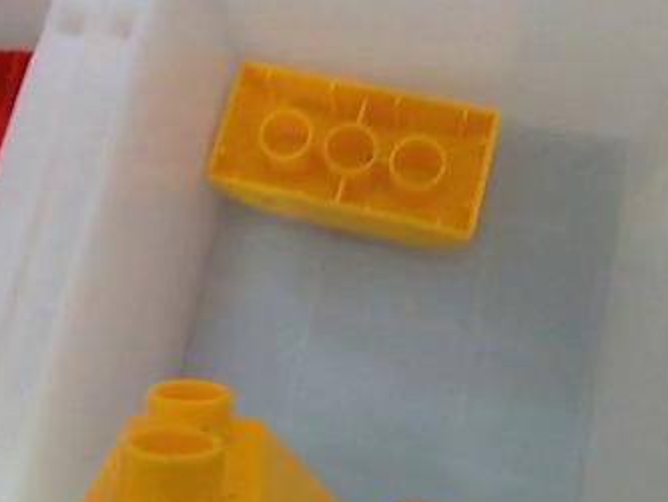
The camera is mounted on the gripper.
How far away does the surface at 664,245 sit from the point where this was shot? Use centimetres. No need to be exact. Just the number.
16
Between the surface at 11,384 and the surface at 185,296, which is further from where the shot was taken?
surface at 185,296
Which of the two, the surface at 137,55 or the surface at 624,284, is further from the camera?
surface at 624,284
